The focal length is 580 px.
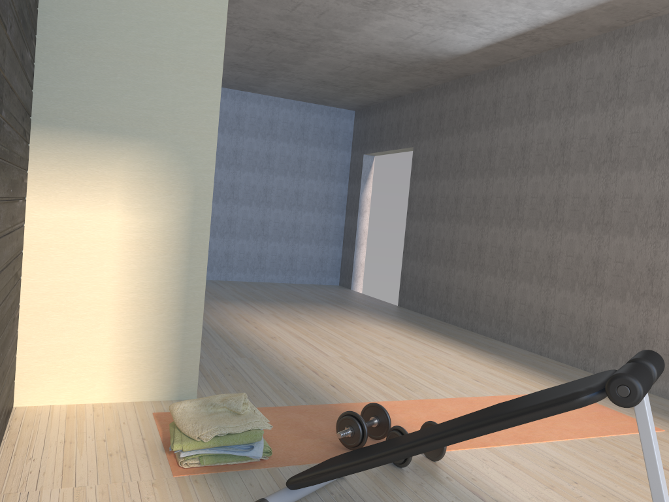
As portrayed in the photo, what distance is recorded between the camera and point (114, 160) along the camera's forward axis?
289 centimetres

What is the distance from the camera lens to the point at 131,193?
2.94 m

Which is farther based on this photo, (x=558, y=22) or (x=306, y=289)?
(x=306, y=289)

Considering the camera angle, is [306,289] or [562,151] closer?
[562,151]

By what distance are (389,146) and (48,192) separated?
5.75m

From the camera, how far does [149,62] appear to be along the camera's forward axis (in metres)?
2.92

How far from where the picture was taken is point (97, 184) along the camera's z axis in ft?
9.41

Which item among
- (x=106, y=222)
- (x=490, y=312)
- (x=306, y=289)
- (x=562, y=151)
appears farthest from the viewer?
(x=306, y=289)

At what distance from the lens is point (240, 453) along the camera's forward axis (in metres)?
2.35

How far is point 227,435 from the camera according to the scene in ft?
7.70

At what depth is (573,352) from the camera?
485 centimetres

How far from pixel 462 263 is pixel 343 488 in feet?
14.3

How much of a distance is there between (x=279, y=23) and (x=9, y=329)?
383 cm

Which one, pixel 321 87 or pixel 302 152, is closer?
pixel 321 87

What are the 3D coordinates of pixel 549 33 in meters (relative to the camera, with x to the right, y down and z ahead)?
(1.81, -1.83, 4.87)

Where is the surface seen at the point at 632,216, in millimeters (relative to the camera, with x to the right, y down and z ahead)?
(2269, -262, 4417)

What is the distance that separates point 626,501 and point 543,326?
114 inches

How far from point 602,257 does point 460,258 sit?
1884 mm

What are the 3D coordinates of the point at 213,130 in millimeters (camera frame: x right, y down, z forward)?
(-643, -639, 3072)

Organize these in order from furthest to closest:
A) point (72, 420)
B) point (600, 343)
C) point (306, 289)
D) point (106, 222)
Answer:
1. point (306, 289)
2. point (600, 343)
3. point (106, 222)
4. point (72, 420)

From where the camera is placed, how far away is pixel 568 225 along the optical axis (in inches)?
196

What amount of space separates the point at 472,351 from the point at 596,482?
2561 millimetres

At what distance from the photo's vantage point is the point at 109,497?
204 cm
